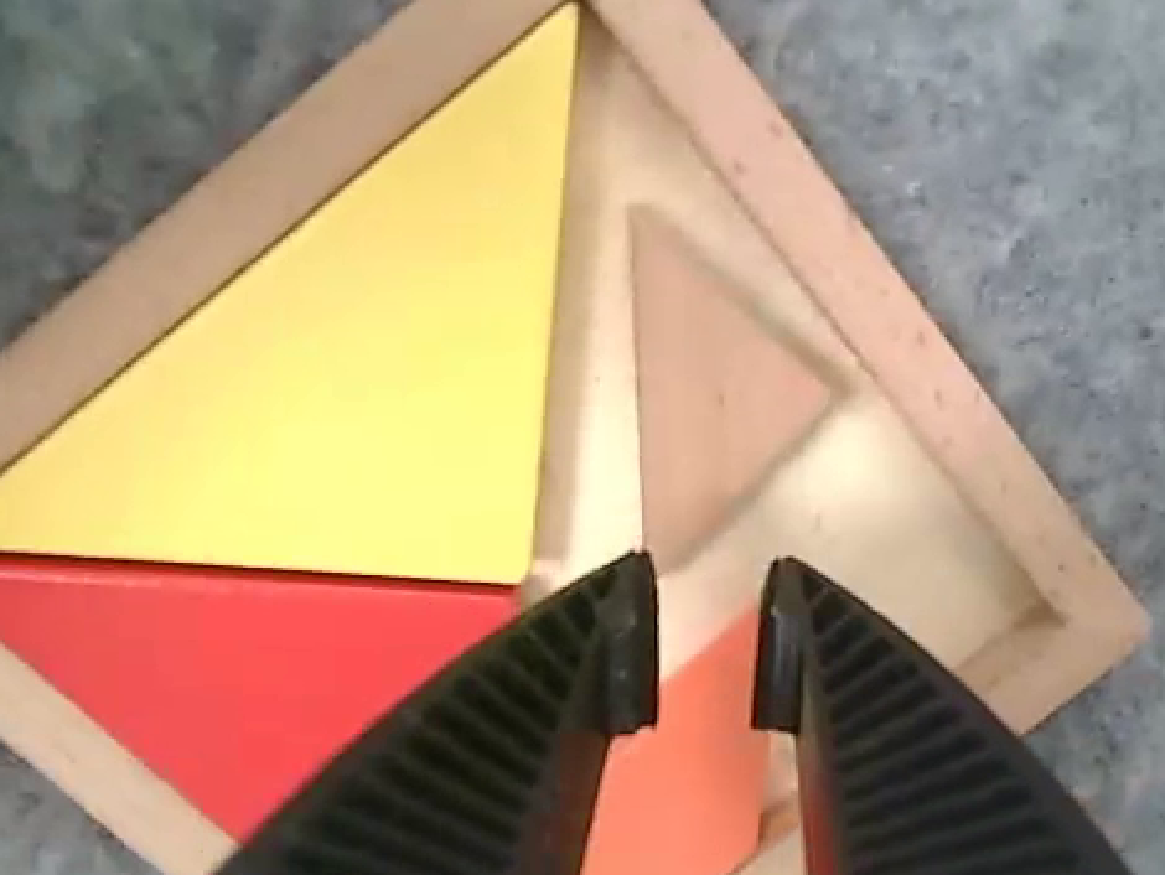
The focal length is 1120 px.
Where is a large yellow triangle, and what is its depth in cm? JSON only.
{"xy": [348, 392], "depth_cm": 13.5}
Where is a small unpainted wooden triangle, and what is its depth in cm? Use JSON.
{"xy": [720, 380], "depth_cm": 14.8}
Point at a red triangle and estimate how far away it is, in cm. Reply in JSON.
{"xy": [199, 665], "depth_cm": 14.0}
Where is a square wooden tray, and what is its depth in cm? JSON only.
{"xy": [928, 378], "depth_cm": 14.5}
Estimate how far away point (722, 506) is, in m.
0.152
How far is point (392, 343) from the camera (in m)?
0.135
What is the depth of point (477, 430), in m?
0.139
